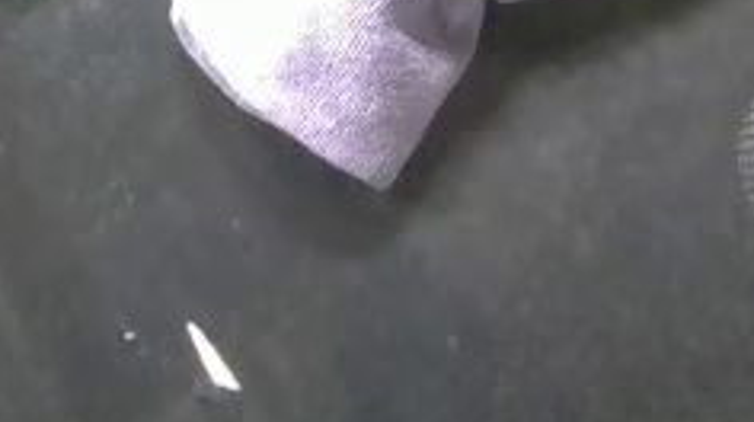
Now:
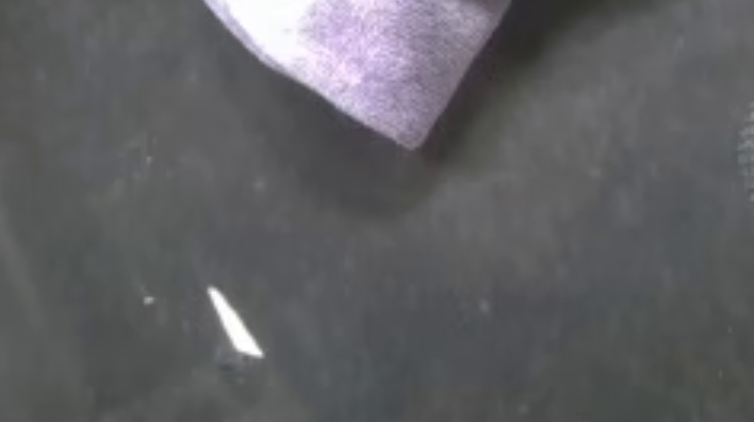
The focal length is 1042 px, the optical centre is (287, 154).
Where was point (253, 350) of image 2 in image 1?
[231, 383]
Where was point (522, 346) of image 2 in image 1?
[487, 379]
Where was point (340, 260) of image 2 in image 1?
[314, 296]
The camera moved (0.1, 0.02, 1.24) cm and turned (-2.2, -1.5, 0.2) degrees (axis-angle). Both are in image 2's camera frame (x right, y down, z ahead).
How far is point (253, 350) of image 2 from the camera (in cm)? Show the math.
Same point in image 1: (231, 383)
Lens distortion: small
Corrected for the turn = (231, 383) rotated by (2.2, 1.5, -0.2) degrees = (259, 341)
Disparity in y = 341 - 350 = -9 px, too small to triangulate
Estimated depth ≈ 26.2 cm
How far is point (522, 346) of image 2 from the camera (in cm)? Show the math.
Same point in image 1: (487, 379)
Lens distortion: small
Corrected for the turn = (487, 379) rotated by (2.2, 1.5, -0.2) degrees = (515, 338)
Disparity in y = 338 - 346 = -8 px, too small to triangulate
Estimated depth ≈ 24.4 cm
